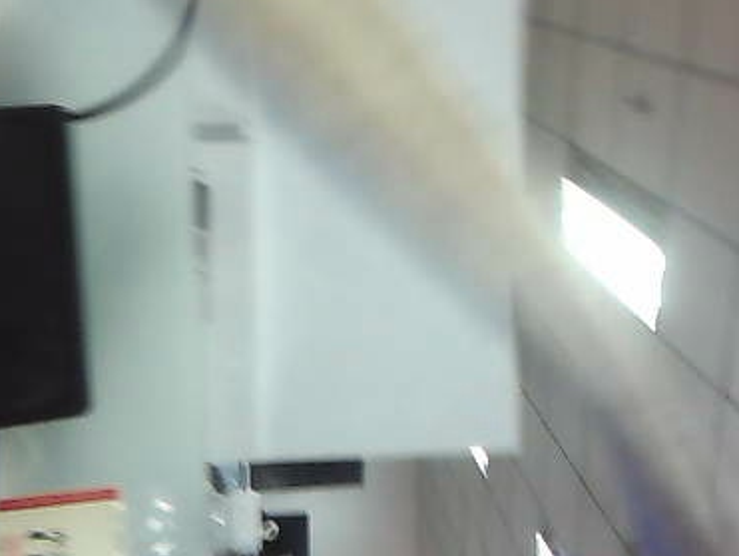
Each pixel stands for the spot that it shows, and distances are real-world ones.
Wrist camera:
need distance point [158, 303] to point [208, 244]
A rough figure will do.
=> 164 mm
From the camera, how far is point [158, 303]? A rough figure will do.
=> 658 mm
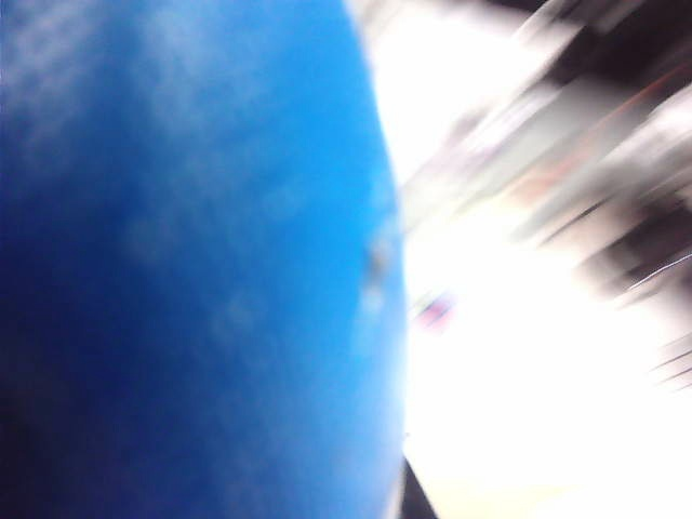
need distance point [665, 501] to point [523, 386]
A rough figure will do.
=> 190 mm
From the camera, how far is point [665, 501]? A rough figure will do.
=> 530 mm
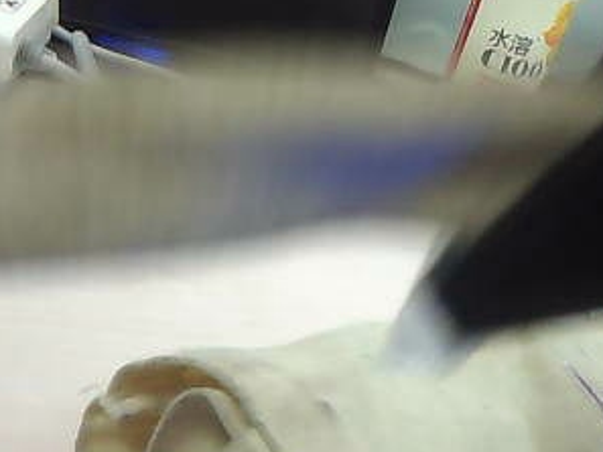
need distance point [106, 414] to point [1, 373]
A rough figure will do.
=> 56 mm
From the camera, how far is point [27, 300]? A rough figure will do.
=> 350 mm
